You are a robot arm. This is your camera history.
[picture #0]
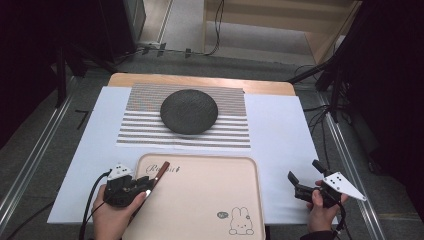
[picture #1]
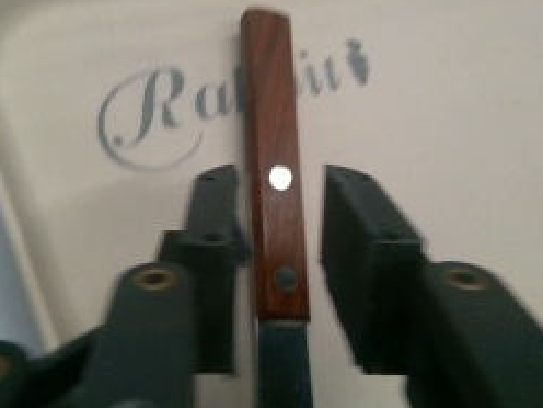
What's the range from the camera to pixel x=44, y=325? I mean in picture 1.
Approximately 9.3 centimetres.
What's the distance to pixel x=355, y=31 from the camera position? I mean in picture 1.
Approximately 18.1 centimetres.
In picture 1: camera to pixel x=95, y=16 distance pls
Approximately 14.0 centimetres.
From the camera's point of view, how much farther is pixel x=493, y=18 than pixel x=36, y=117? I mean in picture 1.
Approximately 9.7 centimetres.
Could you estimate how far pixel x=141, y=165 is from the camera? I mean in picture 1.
Approximately 12.6 centimetres.
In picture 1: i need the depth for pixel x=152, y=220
Approximately 12.1 centimetres.
